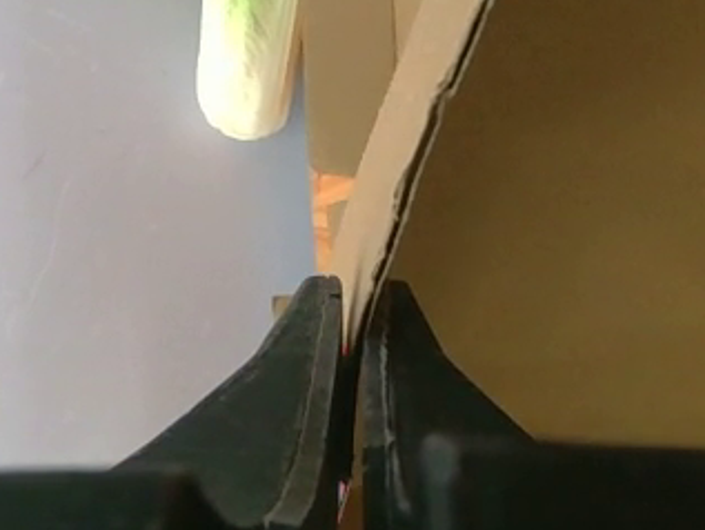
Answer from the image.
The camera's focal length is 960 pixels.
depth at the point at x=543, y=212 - 0.176 m
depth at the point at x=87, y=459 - 0.686 m
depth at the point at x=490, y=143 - 0.158 m
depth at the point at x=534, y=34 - 0.146 m
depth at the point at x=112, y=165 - 0.703 m
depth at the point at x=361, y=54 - 0.592 m
